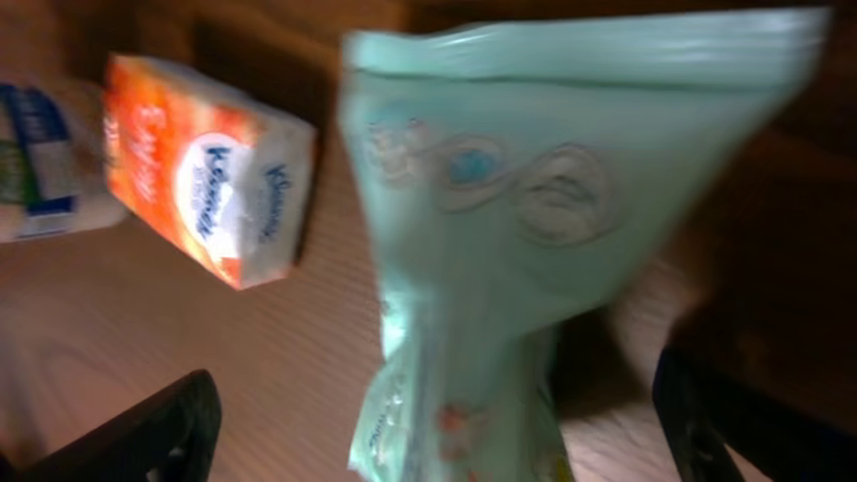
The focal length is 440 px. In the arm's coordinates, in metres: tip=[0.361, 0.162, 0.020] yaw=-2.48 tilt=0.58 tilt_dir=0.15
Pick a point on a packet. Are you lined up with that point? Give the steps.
Packet: at (209, 153)
Spot straight below the gripper: (423, 398)
Offset right in the image ~ -0.067 m
Offset up in the image ~ 0.054 m
Image right, in the arm's axes = (cos(yaw), sin(yaw)) = (cos(-2.48), sin(-2.48)) = (-0.789, -0.614)
Image up, in the arm's axes = (-sin(yaw), cos(yaw)) = (0.614, -0.789)
Move = offset right * image right + offset up * image up = -0.067 * (-0.789, -0.614) + 0.054 * (0.614, -0.789) = (0.086, -0.001) m
Goal = tip + move = (0.361, 0.162) + (0.086, -0.001) = (0.447, 0.161) m
Length of the move = sqrt(0.086**2 + (-0.001)**2) = 0.086 m
Lined up (within 0.02 m)? 0.086 >= 0.02, so no
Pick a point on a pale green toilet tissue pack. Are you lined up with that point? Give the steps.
Pale green toilet tissue pack: at (542, 133)
Spot straight below the gripper: (423, 398)
Offset right in the image ~ 0.020 m
Offset up in the image ~ 0.057 m
Image right, in the arm's axes = (cos(yaw), sin(yaw)) = (cos(-2.48), sin(-2.48)) = (-0.789, -0.614)
Image up, in the arm's axes = (-sin(yaw), cos(yaw)) = (0.614, -0.789)
Move = offset right * image right + offset up * image up = 0.020 * (-0.789, -0.614) + 0.057 * (0.614, -0.789) = (0.019, -0.057) m
Goal = tip + move = (0.361, 0.162) + (0.019, -0.057) = (0.380, 0.105) m
Length of the move = sqrt(0.019**2 + (-0.057)**2) = 0.060 m
Lined up (within 0.02 m)? 0.060 >= 0.02, so no
